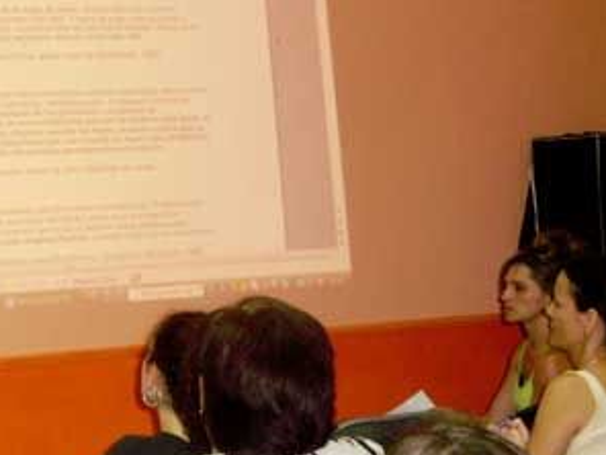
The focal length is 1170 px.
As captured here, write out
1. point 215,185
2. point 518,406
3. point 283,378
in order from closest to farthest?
point 283,378
point 518,406
point 215,185

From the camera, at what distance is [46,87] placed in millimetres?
3971

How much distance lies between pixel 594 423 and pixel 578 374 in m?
0.12

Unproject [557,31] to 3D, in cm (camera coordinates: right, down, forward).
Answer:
(104, -79, 488)

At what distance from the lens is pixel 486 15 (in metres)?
4.75

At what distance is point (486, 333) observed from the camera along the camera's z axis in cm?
470

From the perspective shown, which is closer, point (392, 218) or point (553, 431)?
point (553, 431)

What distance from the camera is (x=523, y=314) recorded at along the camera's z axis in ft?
11.2

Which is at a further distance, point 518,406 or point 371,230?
point 371,230

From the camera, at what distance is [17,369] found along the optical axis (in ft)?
12.9

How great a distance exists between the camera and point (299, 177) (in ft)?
14.3

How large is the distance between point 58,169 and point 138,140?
0.30 meters

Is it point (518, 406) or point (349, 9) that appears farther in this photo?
point (349, 9)

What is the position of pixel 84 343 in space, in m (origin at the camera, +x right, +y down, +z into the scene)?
(-0.76, 0.40, 4.06)

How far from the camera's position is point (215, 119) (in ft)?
13.8

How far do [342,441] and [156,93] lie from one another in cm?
252

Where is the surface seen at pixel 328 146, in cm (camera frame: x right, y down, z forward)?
(10, -30, 442)

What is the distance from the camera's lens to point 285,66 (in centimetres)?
435

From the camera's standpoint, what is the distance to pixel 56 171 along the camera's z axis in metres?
3.97

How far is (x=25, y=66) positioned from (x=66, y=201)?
0.47 metres

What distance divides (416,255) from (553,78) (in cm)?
95

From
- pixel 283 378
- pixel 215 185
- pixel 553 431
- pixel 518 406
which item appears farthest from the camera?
pixel 215 185

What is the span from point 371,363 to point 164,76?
132cm
